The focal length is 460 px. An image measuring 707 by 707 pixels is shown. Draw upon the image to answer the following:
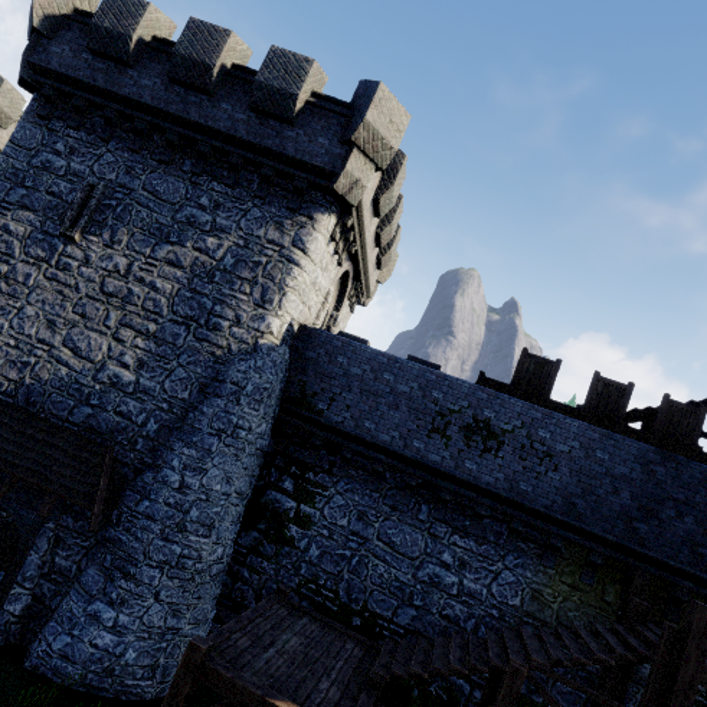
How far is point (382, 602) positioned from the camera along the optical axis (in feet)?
40.2

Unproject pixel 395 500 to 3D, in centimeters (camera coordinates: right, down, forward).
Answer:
(121, 419, 1286)

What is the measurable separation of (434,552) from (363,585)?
85.4 inches

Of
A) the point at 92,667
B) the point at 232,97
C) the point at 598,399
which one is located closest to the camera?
the point at 92,667

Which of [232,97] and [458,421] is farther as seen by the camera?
[232,97]

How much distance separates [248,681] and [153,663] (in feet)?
15.4

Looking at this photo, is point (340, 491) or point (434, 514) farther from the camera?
point (340, 491)

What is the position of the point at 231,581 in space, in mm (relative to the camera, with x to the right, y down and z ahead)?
(-3534, 6651, 13348)

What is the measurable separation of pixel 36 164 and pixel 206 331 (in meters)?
7.26

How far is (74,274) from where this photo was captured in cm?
1342

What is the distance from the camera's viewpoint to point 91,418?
41.4 feet

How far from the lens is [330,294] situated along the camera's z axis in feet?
53.2

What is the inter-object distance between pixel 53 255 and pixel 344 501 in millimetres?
10798

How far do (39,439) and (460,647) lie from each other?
37.4 feet

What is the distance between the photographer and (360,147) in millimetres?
12904

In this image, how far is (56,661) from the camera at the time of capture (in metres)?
10.4

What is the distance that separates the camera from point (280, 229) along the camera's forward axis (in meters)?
13.3

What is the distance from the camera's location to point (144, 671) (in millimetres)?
10634

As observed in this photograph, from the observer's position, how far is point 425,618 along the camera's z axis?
1192 centimetres

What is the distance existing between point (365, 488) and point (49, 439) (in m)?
8.36

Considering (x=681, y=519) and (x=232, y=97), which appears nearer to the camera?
(x=681, y=519)

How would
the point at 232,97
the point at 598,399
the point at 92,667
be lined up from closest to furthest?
the point at 92,667 → the point at 598,399 → the point at 232,97

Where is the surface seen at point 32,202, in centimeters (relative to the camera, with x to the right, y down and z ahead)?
(-919, -431, 1393)
